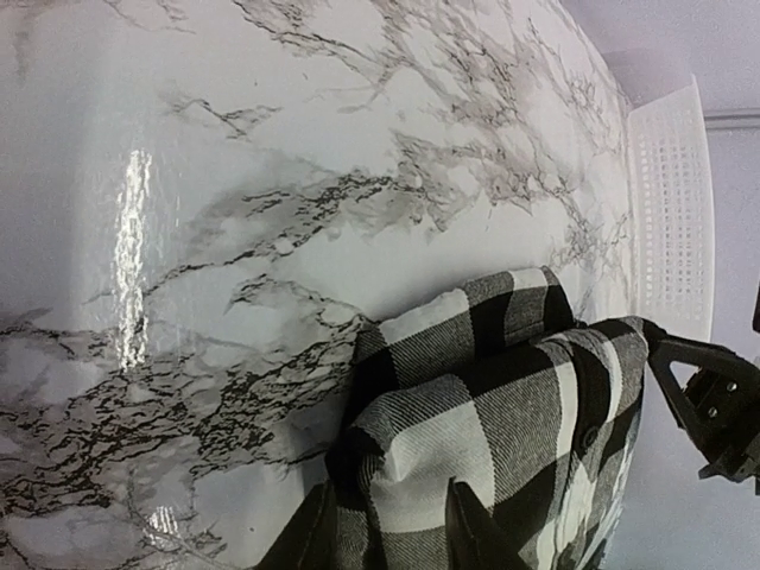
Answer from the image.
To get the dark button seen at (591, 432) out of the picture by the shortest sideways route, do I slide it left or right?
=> Right
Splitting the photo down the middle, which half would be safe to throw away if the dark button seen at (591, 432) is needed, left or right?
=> Left
